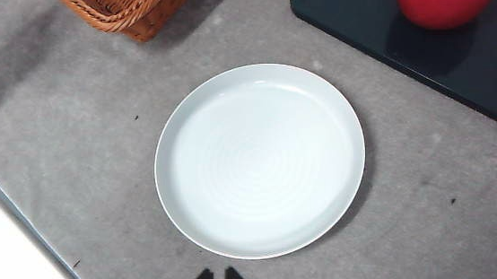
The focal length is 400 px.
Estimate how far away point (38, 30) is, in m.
0.511
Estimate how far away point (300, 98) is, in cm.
37.7
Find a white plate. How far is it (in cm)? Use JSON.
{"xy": [260, 152], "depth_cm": 37.1}
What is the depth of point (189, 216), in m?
0.364
